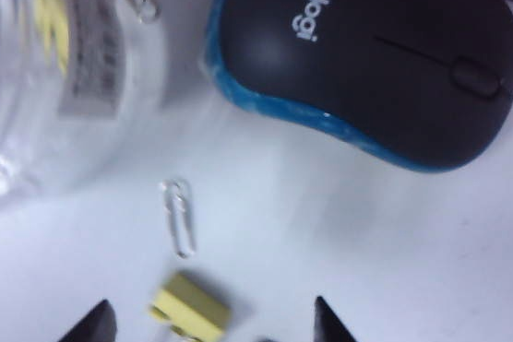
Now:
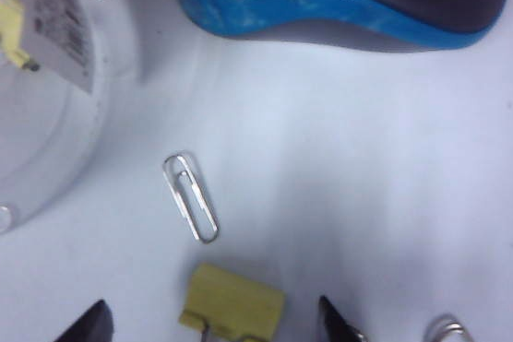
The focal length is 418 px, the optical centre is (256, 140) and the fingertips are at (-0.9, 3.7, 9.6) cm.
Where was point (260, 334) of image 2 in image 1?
[205, 339]
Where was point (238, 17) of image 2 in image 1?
[246, 102]
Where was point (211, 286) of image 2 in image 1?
[177, 292]
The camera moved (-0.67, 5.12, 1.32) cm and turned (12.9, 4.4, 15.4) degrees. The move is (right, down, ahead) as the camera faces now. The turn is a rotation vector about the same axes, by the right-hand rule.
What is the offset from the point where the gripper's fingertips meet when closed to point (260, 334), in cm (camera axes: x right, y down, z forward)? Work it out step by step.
Same point in image 1: (205, 339)
Lens distortion: small
Without the rotation = (205, 339) rotated by (-12.9, -4.4, -15.4) degrees = (240, 485)
Disparity in y = 485 − 334 = 151 px
Pixels from centre = 485 − 140 = 345 px
Depth = (focal length × move down − pixels from centre × move ahead) / disparity = (418 × 5.12 − 345 × 1.32) / 151 = (2140.16 − 455.4) / 151 = 1684.76 / 151 = 11.2 cm
Right of the camera = (x − centre x) × depth / focal length = (260 − 256) × 11.2 / 418 = 0.1 cm
Down from the camera = (y − centre y) × depth / focal length = (334 − 140) × 11.2 / 418 = 5.2 cm
Offset = (right, down, depth) − fingertips = (0.1, 5.2, 11.2) − (-0.9, 3.7, 9.6) = (1.0, 1.5, 1.6) cm
Would closing now pinch that exact spot? no
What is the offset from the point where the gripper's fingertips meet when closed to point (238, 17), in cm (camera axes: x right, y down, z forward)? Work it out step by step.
Same point in image 1: (246, 102)
Lens distortion: small
Without the rotation = (246, 102) rotated by (-12.9, -4.4, -15.4) degrees = (217, 204)
Disparity in y = 204 − 17 = 187 px
Pixels from centre = 204 − 140 = 64 px
Depth = (focal length × move down − pixels from centre × move ahead) / disparity = (418 × 5.12 − 64 × 1.32) / 187 = (2140.16 − 84.48) / 187 = 2055.68 / 187 = 11.0 cm
Right of the camera = (x − centre x) × depth / focal length = (238 − 256) × 11.0 / 418 = -0.5 cm
Down from the camera = (y − centre y) × depth / focal length = (17 − 140) × 11.0 / 418 = -3.2 cm
Offset = (right, down, depth) − fingertips = (-0.5, -3.2, 11.0) − (-0.9, 3.7, 9.6) = (0.4, -6.9, 1.4) cm
Would closing now pinch that exact spot? no
